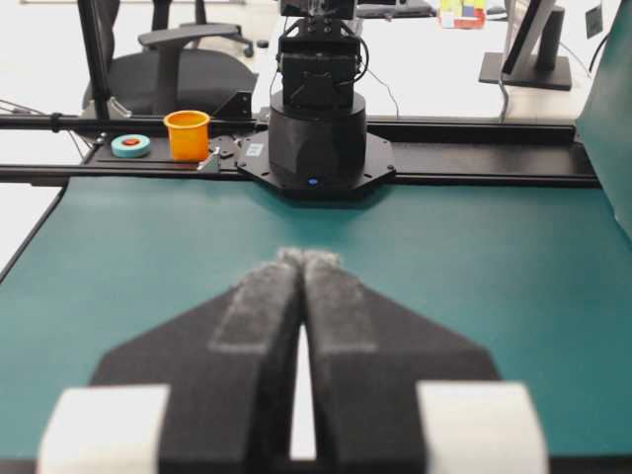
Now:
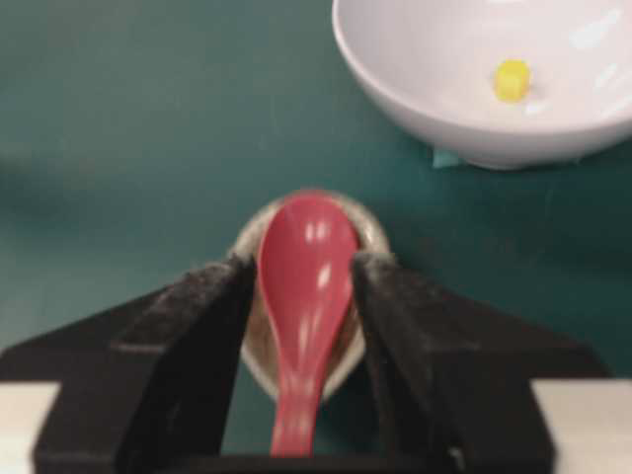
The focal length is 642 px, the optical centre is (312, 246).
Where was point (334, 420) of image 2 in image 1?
out of view
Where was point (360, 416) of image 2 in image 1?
out of view
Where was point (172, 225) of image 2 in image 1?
out of view
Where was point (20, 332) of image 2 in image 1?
out of view
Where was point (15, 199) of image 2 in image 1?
out of view
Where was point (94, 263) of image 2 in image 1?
out of view
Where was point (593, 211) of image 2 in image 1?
out of view
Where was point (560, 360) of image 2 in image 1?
on the gripper
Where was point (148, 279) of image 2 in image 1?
out of view
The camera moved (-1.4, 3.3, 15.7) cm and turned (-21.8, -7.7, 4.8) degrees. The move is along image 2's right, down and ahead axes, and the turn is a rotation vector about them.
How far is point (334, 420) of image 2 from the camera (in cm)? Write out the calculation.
Same point in image 1: out of view, so can't triangulate
Estimated depth ≈ 24.2 cm
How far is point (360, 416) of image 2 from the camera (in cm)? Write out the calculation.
Same point in image 1: out of view, so can't triangulate
Estimated depth ≈ 24.2 cm
